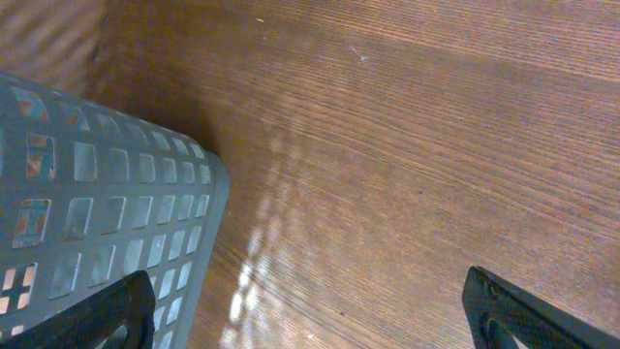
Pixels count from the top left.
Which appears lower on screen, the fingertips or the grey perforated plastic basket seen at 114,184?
the fingertips

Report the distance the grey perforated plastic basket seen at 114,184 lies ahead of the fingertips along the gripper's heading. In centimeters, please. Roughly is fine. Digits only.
10

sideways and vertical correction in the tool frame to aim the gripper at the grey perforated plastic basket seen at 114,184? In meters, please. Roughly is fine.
left 0.12 and down 0.02

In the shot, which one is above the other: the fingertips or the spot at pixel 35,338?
the fingertips

